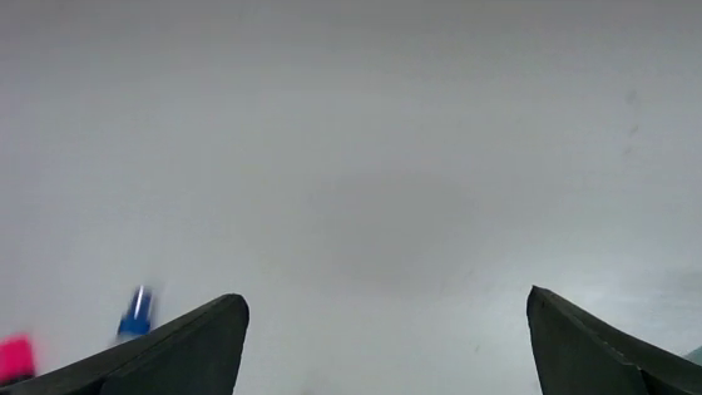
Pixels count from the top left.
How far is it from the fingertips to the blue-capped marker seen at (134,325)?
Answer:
The blue-capped marker seen at (134,325) is located 12.8 in from the end effector's fingertips.
